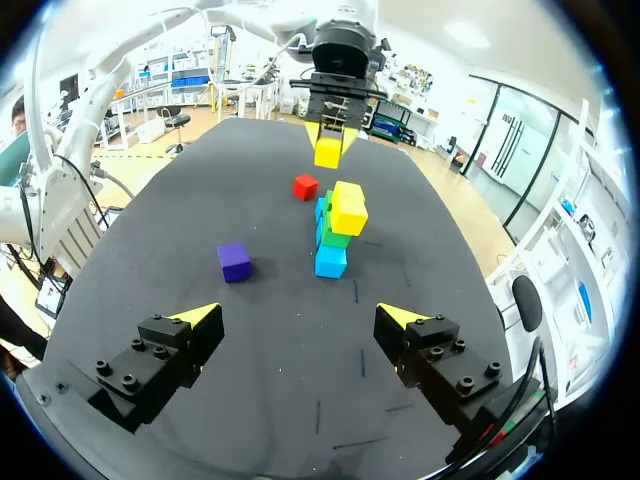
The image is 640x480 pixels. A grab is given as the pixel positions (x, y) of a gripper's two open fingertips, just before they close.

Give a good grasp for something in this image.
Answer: [[284, 184], [325, 196]]

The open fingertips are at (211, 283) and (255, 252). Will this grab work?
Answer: Yes

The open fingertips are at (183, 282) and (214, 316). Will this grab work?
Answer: No

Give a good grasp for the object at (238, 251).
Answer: [[212, 271], [256, 261]]

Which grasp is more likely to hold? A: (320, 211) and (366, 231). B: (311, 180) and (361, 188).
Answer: A

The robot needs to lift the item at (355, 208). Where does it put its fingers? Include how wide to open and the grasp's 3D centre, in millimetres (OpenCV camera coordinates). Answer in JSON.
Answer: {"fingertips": [[310, 209], [372, 221]], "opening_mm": 77, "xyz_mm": [42, -21, 243]}

